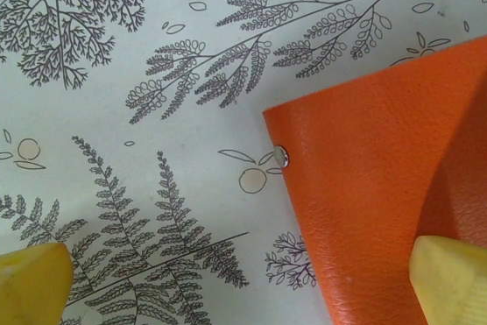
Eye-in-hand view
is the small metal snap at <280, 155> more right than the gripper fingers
yes

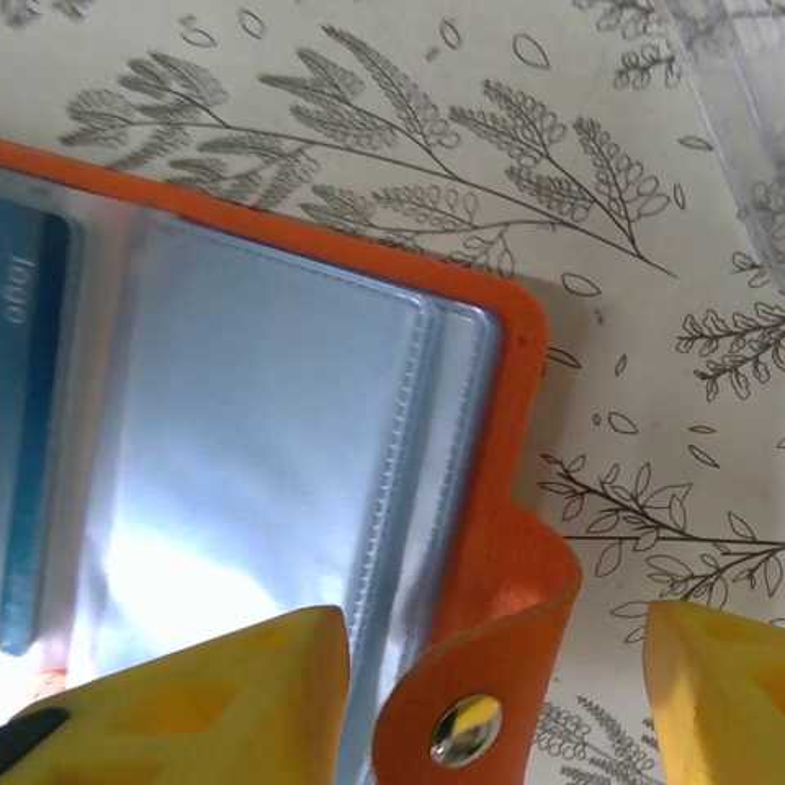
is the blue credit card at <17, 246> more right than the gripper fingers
no

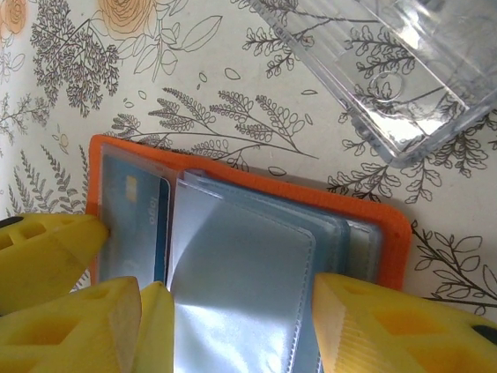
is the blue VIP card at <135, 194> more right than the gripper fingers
no

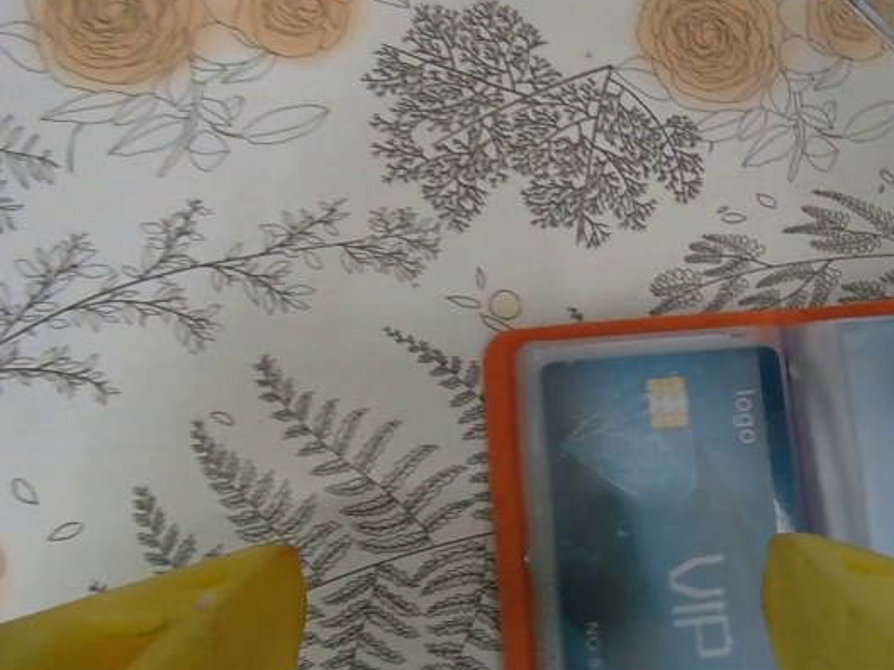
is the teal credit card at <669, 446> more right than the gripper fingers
yes

